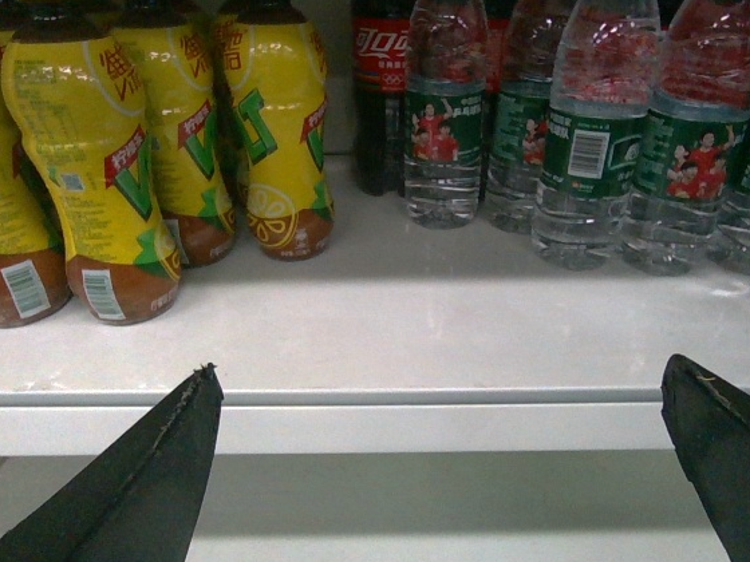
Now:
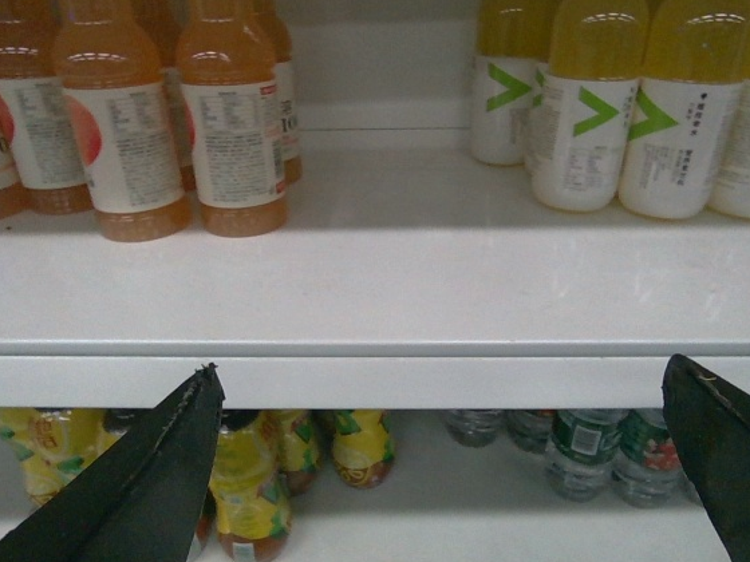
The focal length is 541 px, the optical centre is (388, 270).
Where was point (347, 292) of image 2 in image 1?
out of view
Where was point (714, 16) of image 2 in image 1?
out of view
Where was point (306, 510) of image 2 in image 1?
[210, 279]
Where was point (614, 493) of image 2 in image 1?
[624, 266]
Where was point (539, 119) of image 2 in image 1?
out of view
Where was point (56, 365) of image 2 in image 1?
out of view
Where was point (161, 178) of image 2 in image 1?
out of view
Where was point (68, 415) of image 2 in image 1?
out of view
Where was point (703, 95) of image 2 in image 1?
out of view
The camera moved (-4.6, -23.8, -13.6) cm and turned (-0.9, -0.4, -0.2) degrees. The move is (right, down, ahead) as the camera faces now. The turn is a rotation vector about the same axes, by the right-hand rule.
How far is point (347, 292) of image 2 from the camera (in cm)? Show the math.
Match in image 1: out of view, so can't triangulate
Depth by eye ≈ 32.5 cm
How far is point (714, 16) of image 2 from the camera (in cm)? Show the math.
Match in image 1: out of view, so can't triangulate
Depth by eye ≈ 34.5 cm
